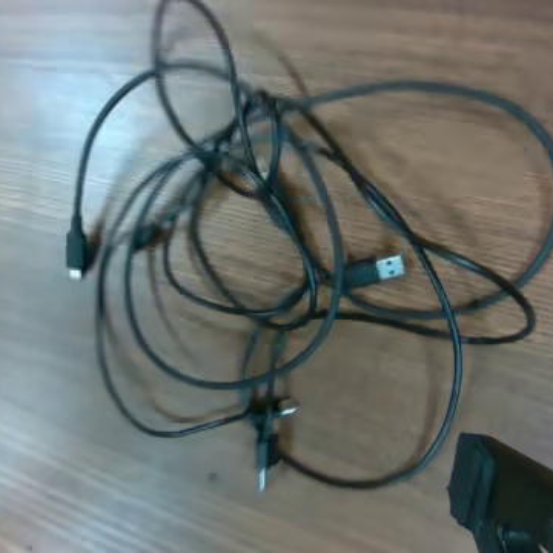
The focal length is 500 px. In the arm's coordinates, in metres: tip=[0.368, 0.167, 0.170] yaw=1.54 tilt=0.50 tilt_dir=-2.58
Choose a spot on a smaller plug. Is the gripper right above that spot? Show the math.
Smaller plug: at (74, 261)
Spot straight below the gripper: (325, 335)
Offset right in the image ≈ -0.153 m
Offset up in the image ≈ 0.038 m
Image right, in the arm's axes = (cos(yaw), sin(yaw)) = (cos(1.54), sin(1.54)) = (0.031, 1.000)
Image up, in the arm's axes = (-sin(yaw), cos(yaw)) = (-1.000, 0.031)
Move = offset right × image right + offset up × image up = -0.153 × (0.031, 1.000) + 0.038 × (-1.000, 0.031) = (-0.043, -0.152) m
New position = tip + move = (0.368, 0.167) + (-0.043, -0.152) = (0.325, 0.015) m
Distance to move = √((-0.043)² + (-0.152)²) = 0.158 m
Lined up (within 0.02 m)? 0.158 ≥ 0.02, so no
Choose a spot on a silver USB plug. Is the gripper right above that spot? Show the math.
Silver USB plug: at (387, 271)
Spot straight below the gripper: (325, 335)
Offset right in the image ≈ 0.032 m
Offset up in the image ≈ 0.034 m
Image right, in the arm's axes = (cos(yaw), sin(yaw)) = (cos(1.54), sin(1.54)) = (0.031, 1.000)
Image up, in the arm's axes = (-sin(yaw), cos(yaw)) = (-1.000, 0.031)
Move = offset right × image right + offset up × image up = 0.032 × (0.031, 1.000) + 0.034 × (-1.000, 0.031) = (-0.033, 0.033) m
New position = tip + move = (0.368, 0.167) + (-0.033, 0.033) = (0.335, 0.200) m
Distance to move = √((-0.033)² + 0.033²) = 0.047 m
Lined up (within 0.02 m)? 0.047 ≥ 0.02, so no
